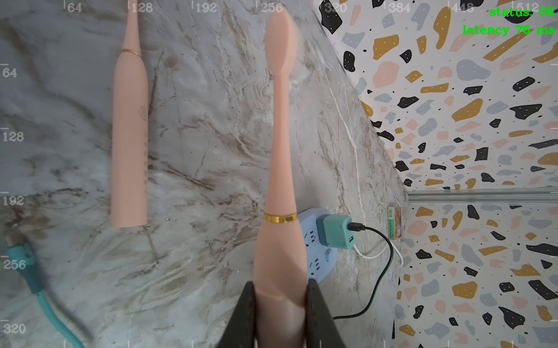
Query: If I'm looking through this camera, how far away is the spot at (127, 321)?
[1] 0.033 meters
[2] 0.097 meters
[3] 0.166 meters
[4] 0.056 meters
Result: 3
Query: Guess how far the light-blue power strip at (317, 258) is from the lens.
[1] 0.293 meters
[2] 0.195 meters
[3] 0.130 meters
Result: 1
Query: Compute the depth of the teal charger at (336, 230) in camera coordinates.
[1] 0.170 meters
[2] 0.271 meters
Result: 2
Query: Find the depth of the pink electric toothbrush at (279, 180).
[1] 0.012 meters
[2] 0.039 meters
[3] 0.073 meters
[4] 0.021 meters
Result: 3
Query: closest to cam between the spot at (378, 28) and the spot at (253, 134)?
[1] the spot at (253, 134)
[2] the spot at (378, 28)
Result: 1
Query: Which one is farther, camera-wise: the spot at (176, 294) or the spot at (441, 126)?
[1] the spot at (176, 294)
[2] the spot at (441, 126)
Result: 2
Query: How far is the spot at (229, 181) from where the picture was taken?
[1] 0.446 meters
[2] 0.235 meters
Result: 2
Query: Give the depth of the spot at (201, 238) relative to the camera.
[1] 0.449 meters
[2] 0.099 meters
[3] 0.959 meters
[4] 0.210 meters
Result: 4
